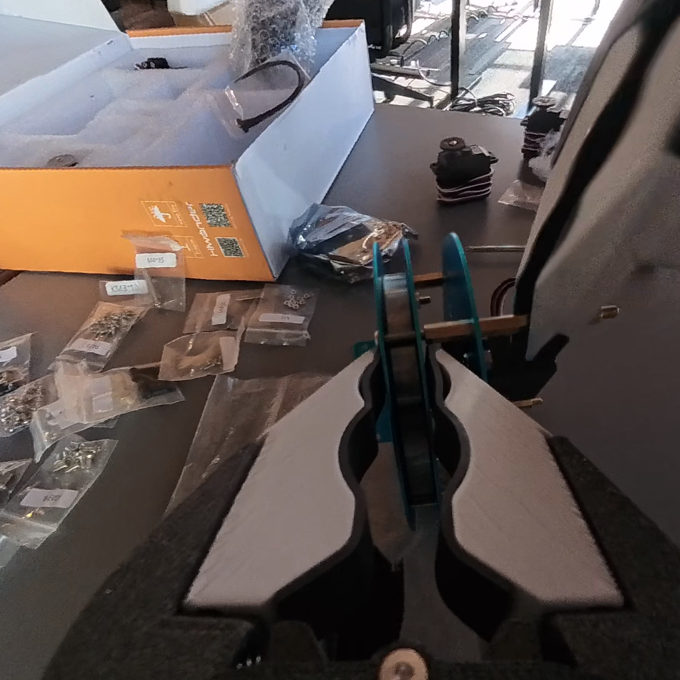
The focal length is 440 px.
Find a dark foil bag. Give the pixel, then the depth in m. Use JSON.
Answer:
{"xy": [340, 239], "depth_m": 0.342}

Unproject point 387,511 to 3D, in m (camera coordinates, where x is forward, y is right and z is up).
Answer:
(0.207, 0.024, -0.086)

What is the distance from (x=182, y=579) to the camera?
0.219 ft

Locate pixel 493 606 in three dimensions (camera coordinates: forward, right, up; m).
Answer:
(0.062, 0.024, -0.043)

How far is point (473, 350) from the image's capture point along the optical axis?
0.442 ft

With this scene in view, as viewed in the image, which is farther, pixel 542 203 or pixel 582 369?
pixel 582 369

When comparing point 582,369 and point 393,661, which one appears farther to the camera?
point 582,369

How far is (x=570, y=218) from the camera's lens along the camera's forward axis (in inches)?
4.67

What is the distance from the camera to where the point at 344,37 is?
51.7 centimetres

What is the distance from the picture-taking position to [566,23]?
3136 mm

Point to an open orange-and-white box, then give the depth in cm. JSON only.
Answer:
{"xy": [76, 211], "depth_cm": 35.4}

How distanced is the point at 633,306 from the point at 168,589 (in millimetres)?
308

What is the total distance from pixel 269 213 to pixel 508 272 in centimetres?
17.9

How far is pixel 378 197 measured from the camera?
419 mm

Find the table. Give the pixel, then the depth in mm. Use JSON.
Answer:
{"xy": [424, 144], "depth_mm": 481}

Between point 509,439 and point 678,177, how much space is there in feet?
0.234

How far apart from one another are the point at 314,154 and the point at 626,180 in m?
0.341

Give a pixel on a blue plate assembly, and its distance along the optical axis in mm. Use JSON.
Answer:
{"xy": [454, 267], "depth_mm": 152}

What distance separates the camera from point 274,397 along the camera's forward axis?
0.273m

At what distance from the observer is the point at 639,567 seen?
0.058 meters
